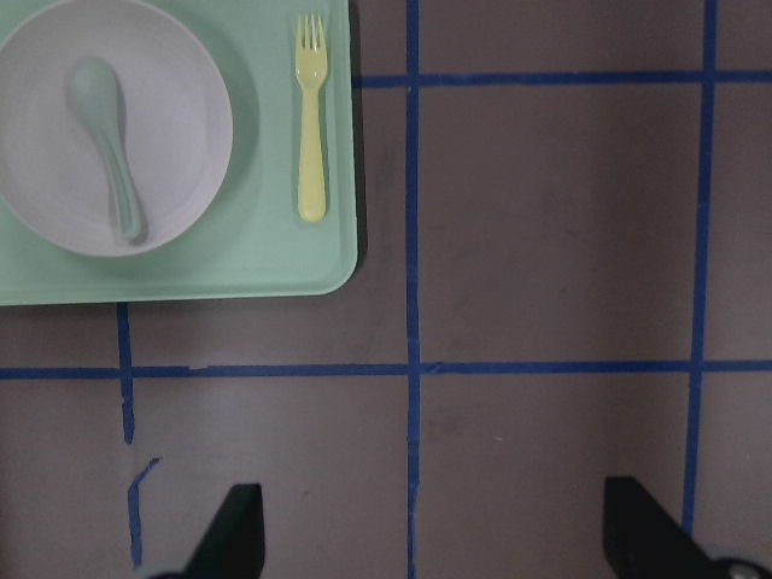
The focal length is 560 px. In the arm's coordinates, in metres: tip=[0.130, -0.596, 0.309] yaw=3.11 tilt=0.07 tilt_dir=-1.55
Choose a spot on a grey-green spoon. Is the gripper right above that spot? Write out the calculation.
Grey-green spoon: pixel (92, 81)
Going straight down, the gripper lands at: (407, 348)
Error right in the image ≈ -0.242 m
Error up in the image ≈ 0.217 m
Image right, in the arm's axes = (cos(yaw), sin(yaw)) = (cos(3.11), sin(3.11)) = (-1.000, 0.032)
Image up, in the arm's axes = (-sin(yaw), cos(yaw)) = (-0.032, -1.000)
Move = error right · image right + error up · image up = -0.242 · (-1.000, 0.032) + 0.217 · (-0.032, -1.000) = (0.235, -0.225) m
New position = tip + move = (0.130, -0.596) + (0.235, -0.225) = (0.365, -0.821) m
Distance to move = √(0.235² + (-0.225)²) = 0.325 m
Lined up (within 0.02 m)? 0.325 ≥ 0.02, so no
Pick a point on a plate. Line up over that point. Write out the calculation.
Plate: pixel (177, 117)
Going straight down, the gripper lands at: (407, 348)
Error right in the image ≈ -0.178 m
Error up in the image ≈ 0.189 m
Image right, in the arm's axes = (cos(yaw), sin(yaw)) = (cos(3.11), sin(3.11)) = (-1.000, 0.032)
Image up, in the arm's axes = (-sin(yaw), cos(yaw)) = (-0.032, -1.000)
Move = error right · image right + error up · image up = -0.178 · (-1.000, 0.032) + 0.189 · (-0.032, -1.000) = (0.172, -0.195) m
New position = tip + move = (0.130, -0.596) + (0.172, -0.195) = (0.302, -0.791) m
Distance to move = √(0.172² + (-0.195)²) = 0.260 m
Lined up already (within 0.02 m)? 0.260 ≥ 0.02, so no
